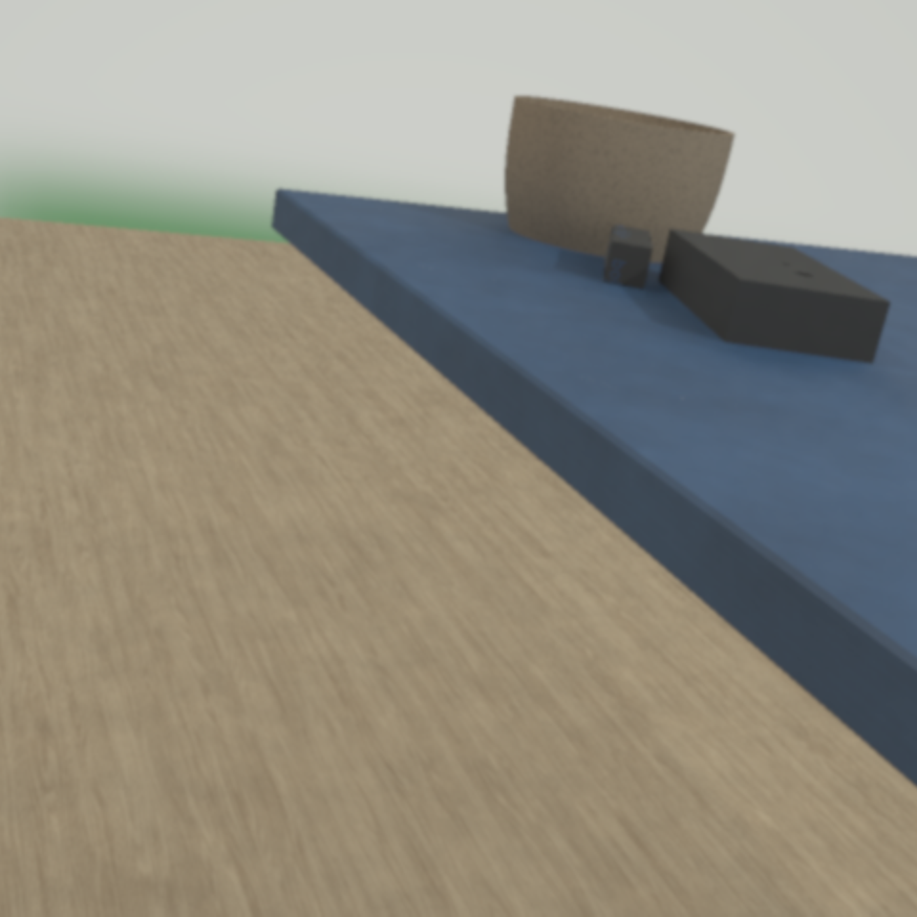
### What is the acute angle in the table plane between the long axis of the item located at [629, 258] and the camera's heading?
about 4°

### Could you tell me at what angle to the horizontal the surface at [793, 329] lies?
about 90°

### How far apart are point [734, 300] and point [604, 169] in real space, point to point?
about 208 mm

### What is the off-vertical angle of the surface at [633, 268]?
about 0°

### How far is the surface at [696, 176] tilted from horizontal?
about 87°

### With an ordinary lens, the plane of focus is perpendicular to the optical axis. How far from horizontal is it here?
about 71°

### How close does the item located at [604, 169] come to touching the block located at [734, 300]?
about 52 mm

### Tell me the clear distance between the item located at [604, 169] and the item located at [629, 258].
about 16 mm

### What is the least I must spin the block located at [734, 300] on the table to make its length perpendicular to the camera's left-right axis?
about 8°

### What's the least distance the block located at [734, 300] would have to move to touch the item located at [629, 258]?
about 9 mm

